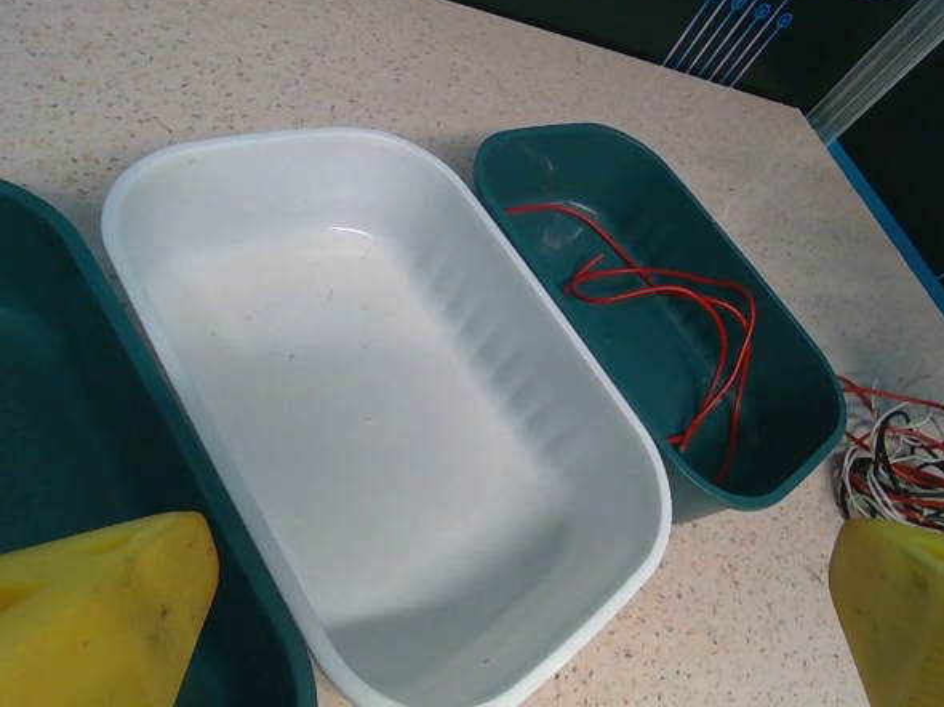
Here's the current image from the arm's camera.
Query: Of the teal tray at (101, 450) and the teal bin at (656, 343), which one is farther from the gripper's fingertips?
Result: teal bin
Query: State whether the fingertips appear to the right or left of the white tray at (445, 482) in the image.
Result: right
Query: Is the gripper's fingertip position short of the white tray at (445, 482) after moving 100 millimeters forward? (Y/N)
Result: Y.
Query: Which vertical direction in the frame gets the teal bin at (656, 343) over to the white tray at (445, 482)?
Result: down
